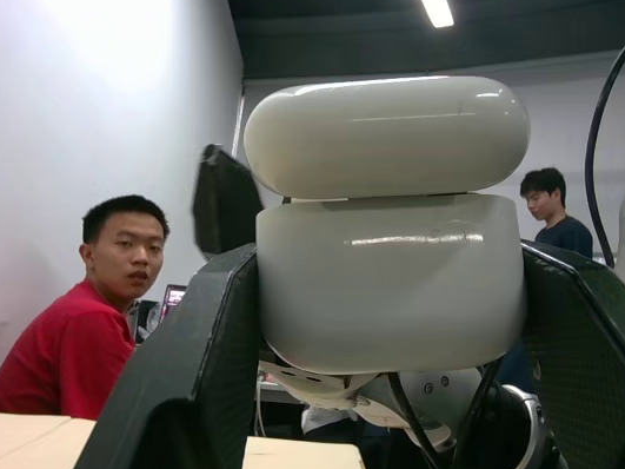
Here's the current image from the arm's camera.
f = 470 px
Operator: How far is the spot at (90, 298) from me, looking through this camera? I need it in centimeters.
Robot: Roughly 105.0 cm.
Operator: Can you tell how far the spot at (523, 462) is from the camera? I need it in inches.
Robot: Roughly 10.2 in.
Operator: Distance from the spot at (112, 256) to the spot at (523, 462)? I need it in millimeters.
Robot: Roughly 1011 mm.
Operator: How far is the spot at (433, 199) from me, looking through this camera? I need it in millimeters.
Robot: Roughly 89 mm.
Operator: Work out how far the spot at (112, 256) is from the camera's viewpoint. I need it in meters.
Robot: Roughly 1.085 m.
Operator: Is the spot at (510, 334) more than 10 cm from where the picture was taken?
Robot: Nope.
